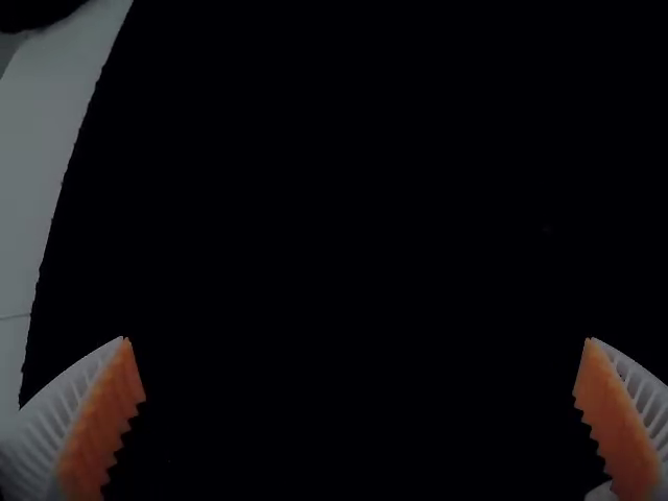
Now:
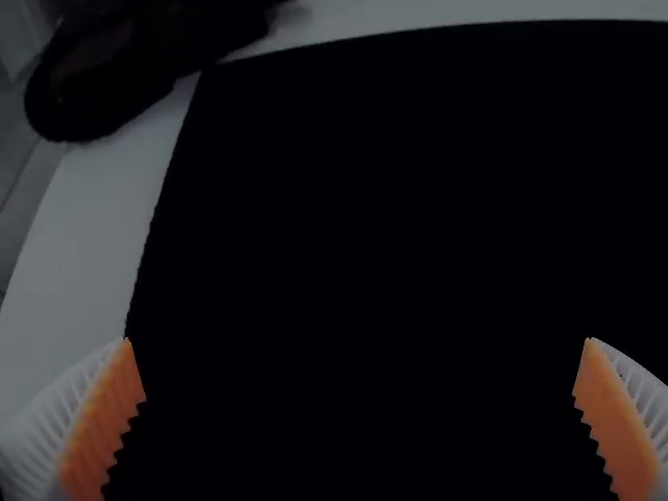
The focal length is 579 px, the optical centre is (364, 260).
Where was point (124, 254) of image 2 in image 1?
[67, 117]
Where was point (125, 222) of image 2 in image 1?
[71, 88]
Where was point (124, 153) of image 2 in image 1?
[76, 27]
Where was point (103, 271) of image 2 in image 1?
[44, 139]
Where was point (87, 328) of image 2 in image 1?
[23, 200]
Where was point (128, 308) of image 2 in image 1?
[66, 170]
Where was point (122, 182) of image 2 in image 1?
[71, 51]
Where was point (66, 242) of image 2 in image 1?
[11, 120]
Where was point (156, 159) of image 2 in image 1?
[107, 24]
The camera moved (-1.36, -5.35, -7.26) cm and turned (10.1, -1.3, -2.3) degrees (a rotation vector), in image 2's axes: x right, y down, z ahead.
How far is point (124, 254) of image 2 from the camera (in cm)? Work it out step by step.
In image 1: (67, 117)
Lens distortion: too large to triangulate
Estimated depth ≈ 53.4 cm
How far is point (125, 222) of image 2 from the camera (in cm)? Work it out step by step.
In image 1: (71, 88)
Lens distortion: too large to triangulate
Estimated depth ≈ 56.7 cm
